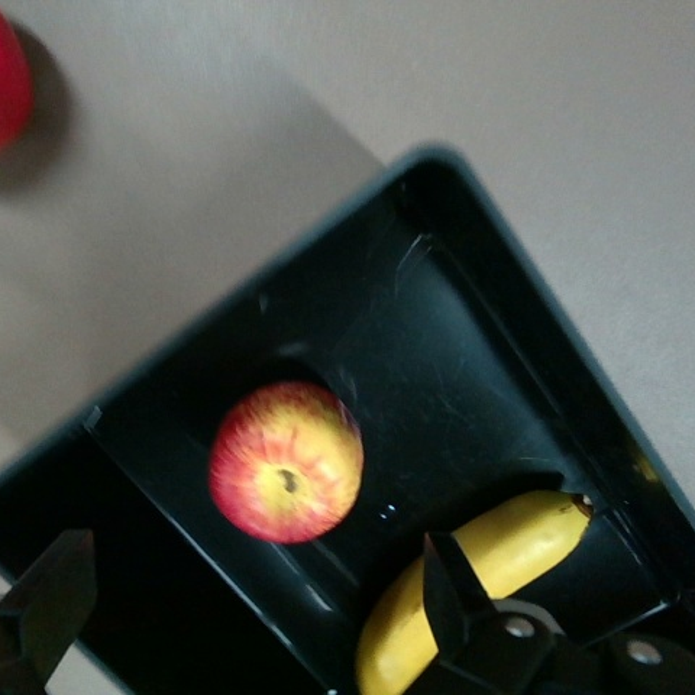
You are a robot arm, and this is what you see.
Which way does the banana slide in the picture if it's pulled away from the apple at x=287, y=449, right or left?
Answer: right
Leave the rightmost of the two items and take the other. Which one gets taken, the banana or the apple?
Answer: the apple
